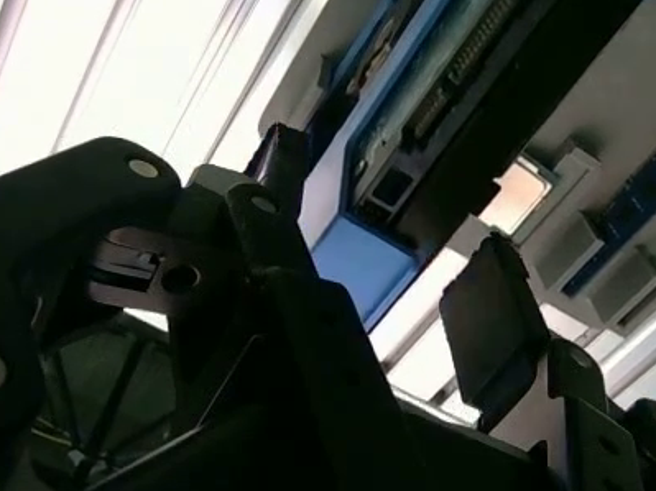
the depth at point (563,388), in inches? About 4 in.
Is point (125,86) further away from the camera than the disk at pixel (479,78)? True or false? True.
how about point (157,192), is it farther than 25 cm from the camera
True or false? False.
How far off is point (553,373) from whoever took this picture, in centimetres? About 11 cm.
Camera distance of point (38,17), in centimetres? About 28 cm.
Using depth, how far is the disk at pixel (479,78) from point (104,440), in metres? About 1.24 m.
